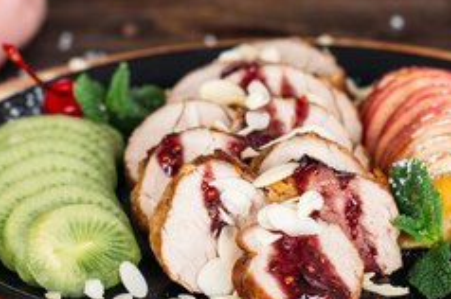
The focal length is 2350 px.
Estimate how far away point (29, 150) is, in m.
0.900
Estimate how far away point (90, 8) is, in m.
1.193
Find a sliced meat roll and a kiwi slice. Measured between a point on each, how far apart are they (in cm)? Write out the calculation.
Sliced meat roll: at (283, 89), depth ≈ 94.1 cm
Kiwi slice: at (55, 131), depth ≈ 91.6 cm
Difference in the image plane ≈ 9.0 cm
Depth difference = 94.1 − 91.6 = 2.5 cm
Straight-line distance = √(difference in the image plane² + depth difference²) = √(9.0² + 2.5²) = 9.3 cm
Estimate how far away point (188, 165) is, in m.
0.854
